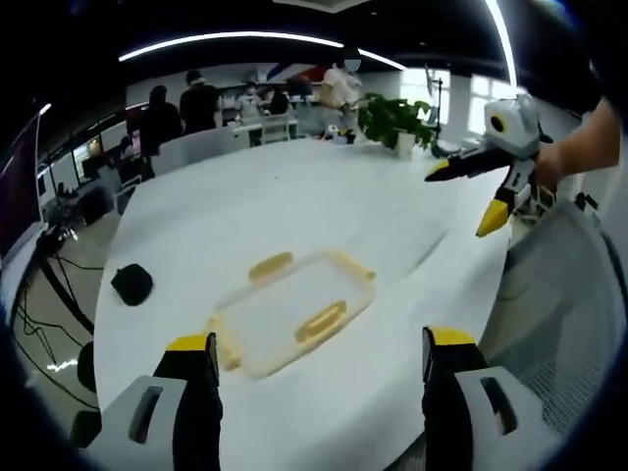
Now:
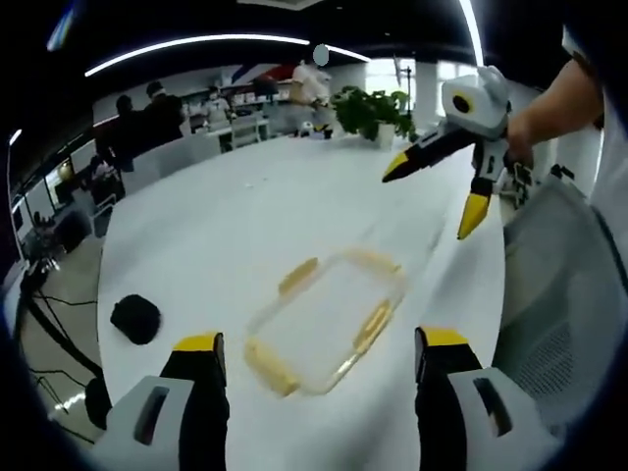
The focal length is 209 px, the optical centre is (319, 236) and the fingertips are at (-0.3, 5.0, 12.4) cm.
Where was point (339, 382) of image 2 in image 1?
[279, 369]
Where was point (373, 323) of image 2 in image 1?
[319, 322]
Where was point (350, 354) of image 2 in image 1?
[298, 347]
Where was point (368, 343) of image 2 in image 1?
[316, 341]
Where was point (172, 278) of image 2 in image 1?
[173, 255]
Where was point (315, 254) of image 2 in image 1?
[294, 250]
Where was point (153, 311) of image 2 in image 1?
[147, 279]
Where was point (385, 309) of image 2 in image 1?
[337, 312]
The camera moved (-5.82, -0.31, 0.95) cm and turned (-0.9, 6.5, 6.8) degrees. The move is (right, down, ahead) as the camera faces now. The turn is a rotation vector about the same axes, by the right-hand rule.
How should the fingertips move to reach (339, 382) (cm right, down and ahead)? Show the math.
Same point in image 1: (279, 369)
Lens distortion: too large to triangulate
Depth ≈ 15.4 cm
Right of the camera ≈ 1.7 cm
Down from the camera ≈ 13.1 cm
Offset = (right, down, depth) − fingertips = (1.7, 13.1, 15.4) − (-0.3, 5.0, 12.4) = (2.0, 8.1, 3.0) cm
Between the fingers? no
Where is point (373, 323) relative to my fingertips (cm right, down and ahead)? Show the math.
Same point in image 1: (319, 322)
Lens distortion: small
Corrected for the turn = (319, 322) rotated by (0.9, -6.5, -6.8) degrees = (305, 319)
Parallax in x = 305 − 373 = -68 px
Pixels from centre = 305 − 319 = -14 px
Depth = (focal length × move right − pixels from centre × move ahead) / parallax = (209 × (-5.82) − (-14) × 0.95) / (-68) = (-1216.38 − (-13.3)) / (-68) = -1203.08 / (-68) = 17.7 cm
Right of the camera ≈ 5.0 cm
Down from the camera ≈ 8.0 cm
Offset = (right, down, depth) − fingertips = (5.0, 8.0, 17.7) − (-0.3, 5.0, 12.4) = (5.3, 3.0, 5.3) cm
Between the fingers? no
